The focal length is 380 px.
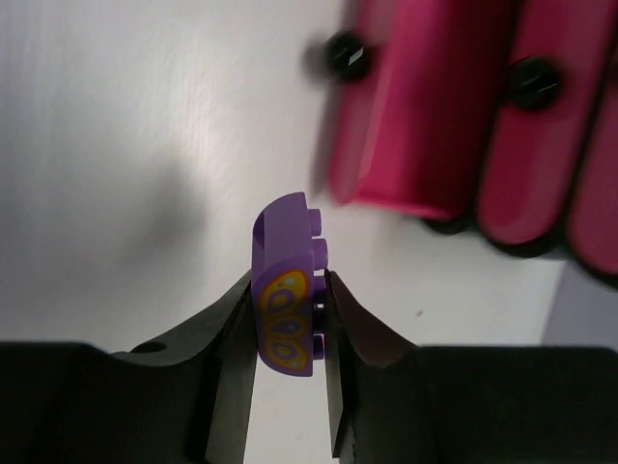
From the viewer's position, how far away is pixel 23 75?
0.178 meters

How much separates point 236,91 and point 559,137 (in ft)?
0.606

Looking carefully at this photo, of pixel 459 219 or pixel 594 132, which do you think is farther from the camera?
pixel 459 219

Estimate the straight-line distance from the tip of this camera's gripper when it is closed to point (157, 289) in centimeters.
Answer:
11.9

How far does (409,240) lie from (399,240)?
0.46 inches

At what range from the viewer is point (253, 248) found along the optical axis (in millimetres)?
122

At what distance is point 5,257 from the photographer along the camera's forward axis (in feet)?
0.627

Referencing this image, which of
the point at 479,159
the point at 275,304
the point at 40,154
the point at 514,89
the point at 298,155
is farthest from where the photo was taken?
the point at 479,159

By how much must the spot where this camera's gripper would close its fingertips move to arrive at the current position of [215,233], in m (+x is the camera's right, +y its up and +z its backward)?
(-0.053, 0.019, -0.090)

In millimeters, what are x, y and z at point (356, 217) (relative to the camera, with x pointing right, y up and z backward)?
(36, 16, -286)

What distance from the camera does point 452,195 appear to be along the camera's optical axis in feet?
0.918

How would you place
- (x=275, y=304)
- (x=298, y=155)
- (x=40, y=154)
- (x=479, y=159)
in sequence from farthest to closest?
(x=479, y=159) > (x=298, y=155) > (x=40, y=154) > (x=275, y=304)

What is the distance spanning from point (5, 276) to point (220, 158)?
0.129 metres

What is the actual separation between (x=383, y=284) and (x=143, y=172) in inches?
7.91

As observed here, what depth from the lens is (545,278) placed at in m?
0.427

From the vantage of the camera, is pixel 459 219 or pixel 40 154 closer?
pixel 40 154

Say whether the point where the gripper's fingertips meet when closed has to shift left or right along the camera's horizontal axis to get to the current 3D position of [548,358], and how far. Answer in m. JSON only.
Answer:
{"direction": "right", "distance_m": 0.028}

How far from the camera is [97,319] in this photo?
218 mm

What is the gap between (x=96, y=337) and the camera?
0.221 m

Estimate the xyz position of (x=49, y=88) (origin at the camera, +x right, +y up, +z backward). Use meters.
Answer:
(-0.127, 0.073, -0.183)

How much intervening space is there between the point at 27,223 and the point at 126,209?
4.7 cm

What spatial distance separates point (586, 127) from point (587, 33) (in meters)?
0.050

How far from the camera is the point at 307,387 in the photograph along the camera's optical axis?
0.304 metres

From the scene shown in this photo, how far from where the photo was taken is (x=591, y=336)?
41.8 centimetres

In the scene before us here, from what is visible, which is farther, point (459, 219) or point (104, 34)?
point (459, 219)

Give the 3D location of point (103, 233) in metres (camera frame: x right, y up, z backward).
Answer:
(-0.115, 0.002, -0.209)

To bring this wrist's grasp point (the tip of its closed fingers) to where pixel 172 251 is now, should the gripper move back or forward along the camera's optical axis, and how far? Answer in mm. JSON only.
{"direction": "forward", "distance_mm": 80}
